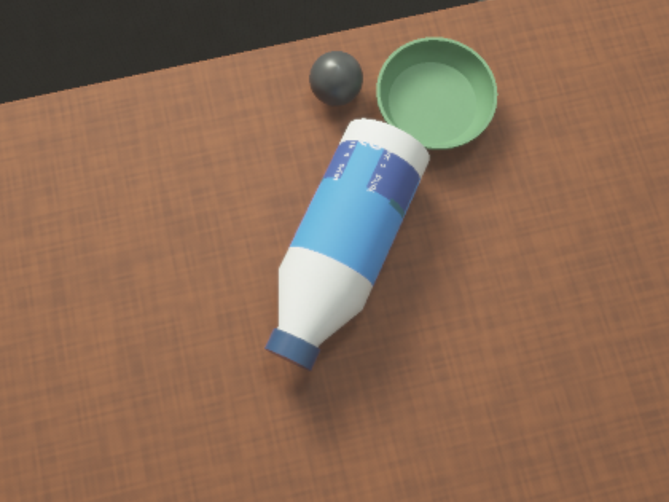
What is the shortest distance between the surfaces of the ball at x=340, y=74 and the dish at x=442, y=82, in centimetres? 0.9
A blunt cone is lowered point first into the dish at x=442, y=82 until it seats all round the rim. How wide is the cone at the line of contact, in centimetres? 7.4
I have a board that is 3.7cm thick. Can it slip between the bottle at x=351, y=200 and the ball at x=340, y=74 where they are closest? no
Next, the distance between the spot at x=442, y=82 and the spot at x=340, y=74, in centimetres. 7.7
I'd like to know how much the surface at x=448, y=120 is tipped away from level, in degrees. 0
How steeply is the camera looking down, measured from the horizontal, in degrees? 77
